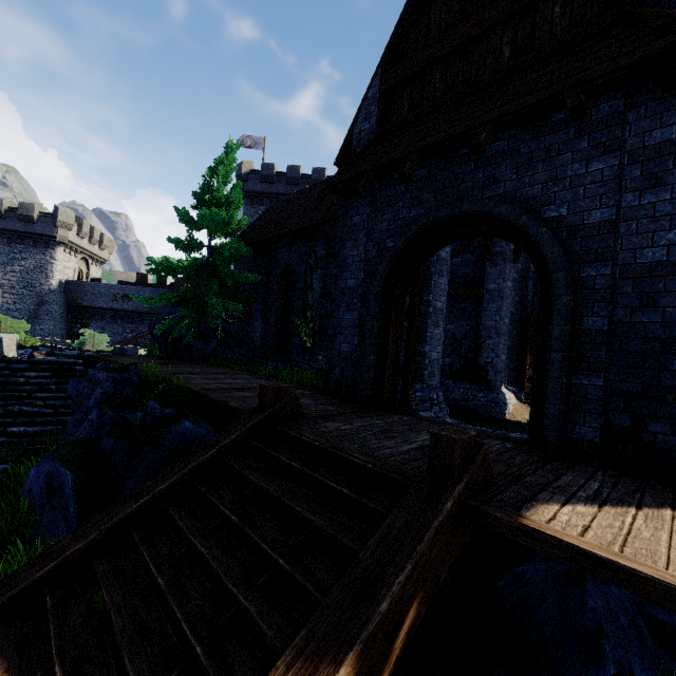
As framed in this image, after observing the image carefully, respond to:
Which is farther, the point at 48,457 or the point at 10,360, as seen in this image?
the point at 10,360

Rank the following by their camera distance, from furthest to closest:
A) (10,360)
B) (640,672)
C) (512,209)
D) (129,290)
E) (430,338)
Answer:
(129,290)
(10,360)
(430,338)
(512,209)
(640,672)

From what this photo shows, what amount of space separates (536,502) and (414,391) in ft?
20.2

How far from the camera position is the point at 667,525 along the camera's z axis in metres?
2.83

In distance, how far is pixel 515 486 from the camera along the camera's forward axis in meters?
3.39

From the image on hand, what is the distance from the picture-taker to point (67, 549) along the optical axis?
3.49 m

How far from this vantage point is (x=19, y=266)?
32.6 metres

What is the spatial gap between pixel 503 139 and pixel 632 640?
634 centimetres

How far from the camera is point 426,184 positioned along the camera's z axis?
663cm

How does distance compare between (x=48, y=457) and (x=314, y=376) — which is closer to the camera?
(x=48, y=457)

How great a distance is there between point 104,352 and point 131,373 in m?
10.0

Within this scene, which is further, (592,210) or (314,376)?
(314,376)

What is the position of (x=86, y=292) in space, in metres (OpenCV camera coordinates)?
(-26.09, -4.76, 35.00)

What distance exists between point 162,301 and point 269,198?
24353 millimetres

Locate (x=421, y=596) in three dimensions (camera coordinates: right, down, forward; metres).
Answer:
(0.62, 1.89, 2.48)

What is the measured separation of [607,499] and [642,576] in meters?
1.44

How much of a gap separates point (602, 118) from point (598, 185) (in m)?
0.93

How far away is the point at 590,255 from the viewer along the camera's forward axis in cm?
462

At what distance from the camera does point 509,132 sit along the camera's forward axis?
555 centimetres

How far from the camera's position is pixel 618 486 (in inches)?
145

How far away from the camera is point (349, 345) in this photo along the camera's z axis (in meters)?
7.71

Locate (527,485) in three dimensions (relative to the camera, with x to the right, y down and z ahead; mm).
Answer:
(1937, 1505, 3453)

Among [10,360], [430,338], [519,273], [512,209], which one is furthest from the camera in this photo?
[519,273]
